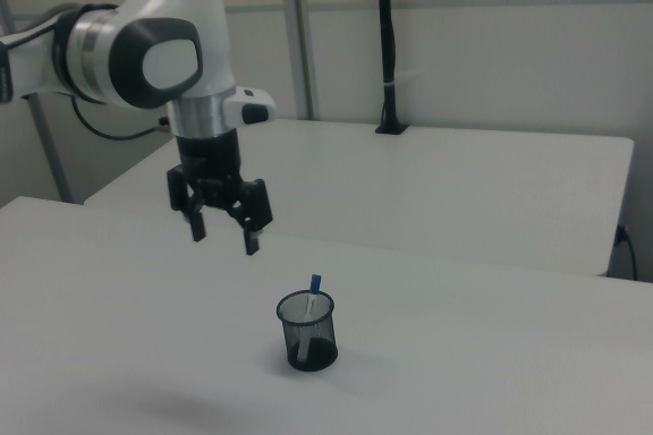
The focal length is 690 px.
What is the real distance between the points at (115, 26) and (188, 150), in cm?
17.7
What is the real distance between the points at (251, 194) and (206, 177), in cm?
5.7
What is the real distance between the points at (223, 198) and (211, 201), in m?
0.03
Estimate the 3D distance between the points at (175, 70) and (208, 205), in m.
0.22
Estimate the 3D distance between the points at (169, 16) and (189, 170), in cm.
19.0
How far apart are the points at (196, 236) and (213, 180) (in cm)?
10.6
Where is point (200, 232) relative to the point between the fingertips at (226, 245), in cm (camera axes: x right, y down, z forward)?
-3.7, -1.8, 1.6
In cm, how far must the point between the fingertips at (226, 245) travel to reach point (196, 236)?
4.5
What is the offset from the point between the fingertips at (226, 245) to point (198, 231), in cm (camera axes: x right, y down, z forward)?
-3.9, -1.9, 1.4
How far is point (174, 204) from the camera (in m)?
0.93
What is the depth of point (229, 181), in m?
0.85
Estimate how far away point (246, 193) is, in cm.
84.1
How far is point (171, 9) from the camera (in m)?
0.71
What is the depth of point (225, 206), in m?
0.87
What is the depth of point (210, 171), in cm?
83.1
